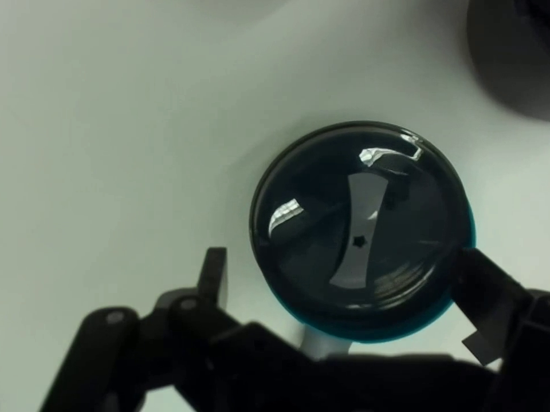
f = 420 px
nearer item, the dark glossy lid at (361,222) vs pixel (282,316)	dark glossy lid at (361,222)
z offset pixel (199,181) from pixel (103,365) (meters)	0.171
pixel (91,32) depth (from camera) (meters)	0.261
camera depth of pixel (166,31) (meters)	0.255
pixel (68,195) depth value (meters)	0.275
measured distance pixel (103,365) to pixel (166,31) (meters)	0.219
